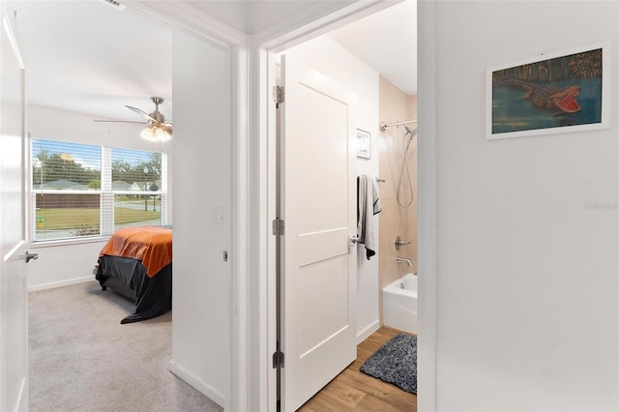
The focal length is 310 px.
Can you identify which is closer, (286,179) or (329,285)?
(286,179)

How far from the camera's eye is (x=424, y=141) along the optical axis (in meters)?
1.15

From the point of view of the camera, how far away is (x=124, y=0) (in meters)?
1.23

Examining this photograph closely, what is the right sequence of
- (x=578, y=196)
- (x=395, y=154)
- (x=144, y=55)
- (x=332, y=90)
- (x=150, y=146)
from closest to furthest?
(x=578, y=196)
(x=332, y=90)
(x=144, y=55)
(x=395, y=154)
(x=150, y=146)

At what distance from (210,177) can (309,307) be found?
3.29ft

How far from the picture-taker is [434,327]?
1.14 m

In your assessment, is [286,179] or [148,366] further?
[148,366]

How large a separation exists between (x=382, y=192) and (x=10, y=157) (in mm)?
2663

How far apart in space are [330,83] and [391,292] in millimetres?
2002

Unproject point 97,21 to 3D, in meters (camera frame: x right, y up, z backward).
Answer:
(-1.51, 1.31, -2.23)

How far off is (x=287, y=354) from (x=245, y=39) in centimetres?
173

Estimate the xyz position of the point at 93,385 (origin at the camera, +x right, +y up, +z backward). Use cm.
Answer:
(-143, -118, -207)

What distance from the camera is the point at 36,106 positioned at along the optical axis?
166 inches

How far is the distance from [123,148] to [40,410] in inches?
164

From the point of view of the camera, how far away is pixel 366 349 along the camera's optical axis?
256cm

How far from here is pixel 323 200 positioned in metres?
2.04

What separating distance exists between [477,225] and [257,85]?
1242 mm

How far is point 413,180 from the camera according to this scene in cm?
367

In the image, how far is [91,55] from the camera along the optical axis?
2.75 meters

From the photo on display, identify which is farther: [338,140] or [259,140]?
[338,140]

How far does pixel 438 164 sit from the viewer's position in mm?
1128

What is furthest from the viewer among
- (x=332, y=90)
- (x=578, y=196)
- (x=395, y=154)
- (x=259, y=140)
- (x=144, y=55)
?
(x=395, y=154)

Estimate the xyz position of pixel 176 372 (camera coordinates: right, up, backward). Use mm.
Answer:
(-930, -1166, -2188)
